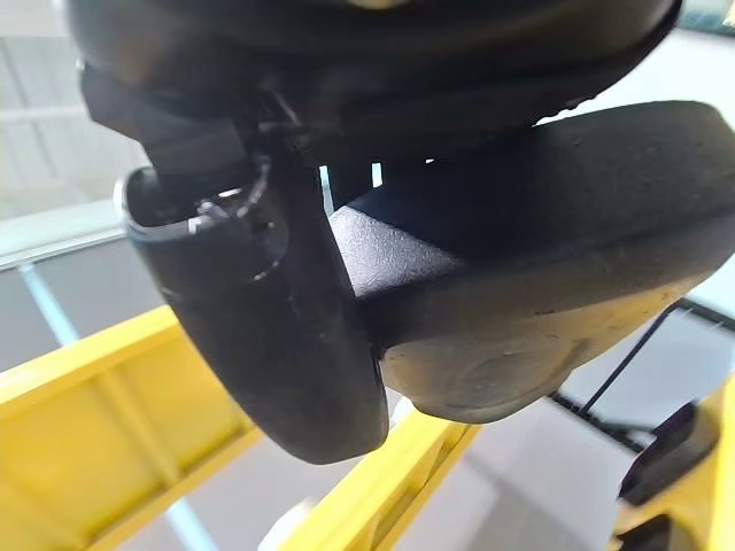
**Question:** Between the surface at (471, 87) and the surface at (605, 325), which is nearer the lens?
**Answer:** The surface at (471, 87)

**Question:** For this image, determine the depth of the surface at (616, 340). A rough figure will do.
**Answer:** 3 in

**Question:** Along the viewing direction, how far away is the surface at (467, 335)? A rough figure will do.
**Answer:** 3 in

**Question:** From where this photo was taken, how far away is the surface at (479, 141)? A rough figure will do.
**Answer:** 3 in

